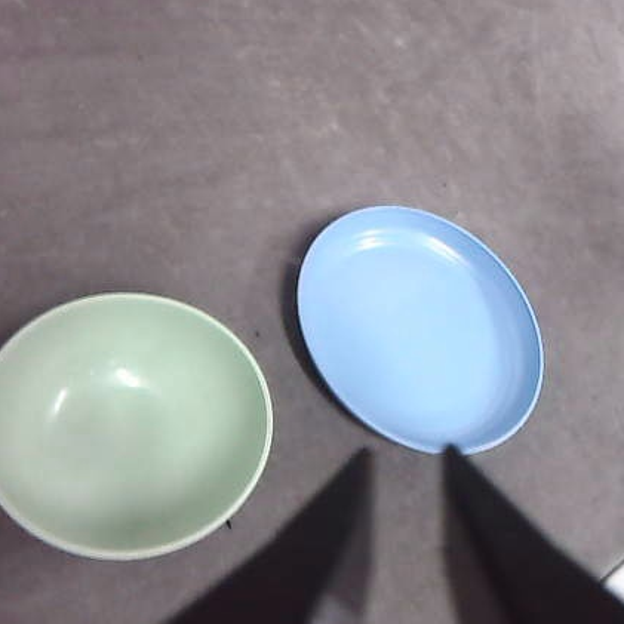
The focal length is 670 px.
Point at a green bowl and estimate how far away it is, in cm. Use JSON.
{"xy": [123, 418], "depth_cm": 37.9}
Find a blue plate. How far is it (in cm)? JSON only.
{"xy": [420, 325], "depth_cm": 50.5}
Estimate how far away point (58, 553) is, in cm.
34.0
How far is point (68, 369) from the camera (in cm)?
36.5
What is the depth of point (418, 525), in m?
0.432
